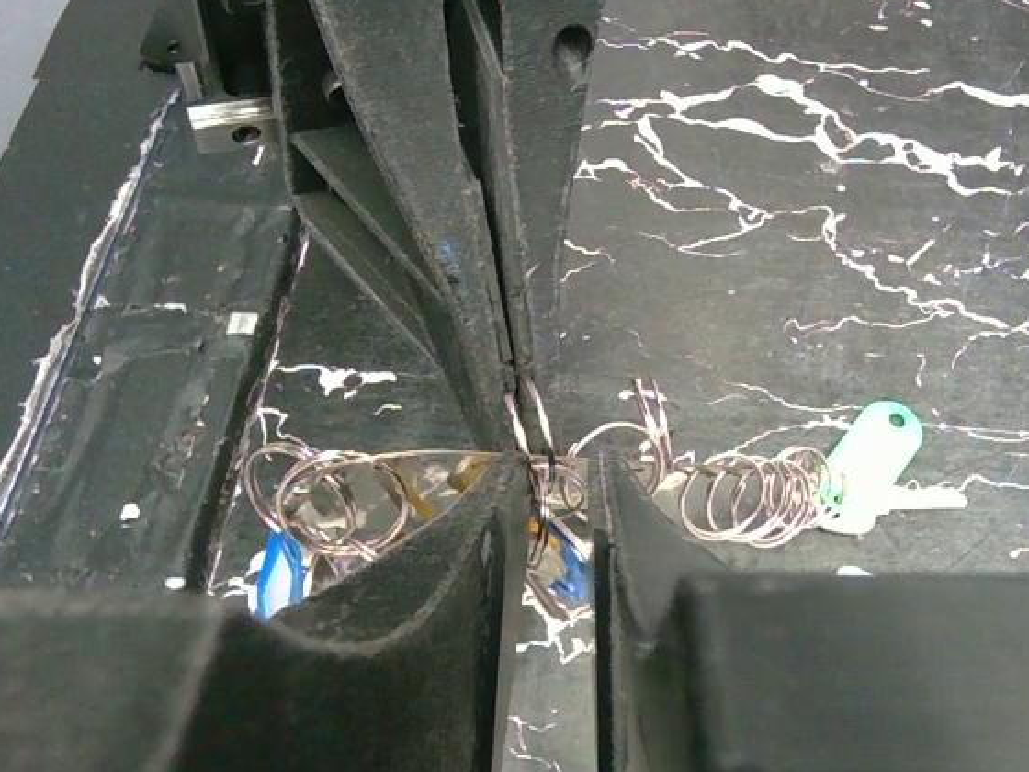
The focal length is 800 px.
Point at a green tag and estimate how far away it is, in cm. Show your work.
Location: (871, 454)
Edge pixels: (839, 439), (895, 481)
Size in the image = √((895 − 839)² + (481 − 439)²) = 70 px
True size ≈ 2.3 cm
Depth = focal length × true size ÷ size in the image = 800 × 2.3 ÷ 70 = 26.3 cm
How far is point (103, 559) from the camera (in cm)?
25.2
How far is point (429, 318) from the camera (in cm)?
16.4
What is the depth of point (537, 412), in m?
0.15
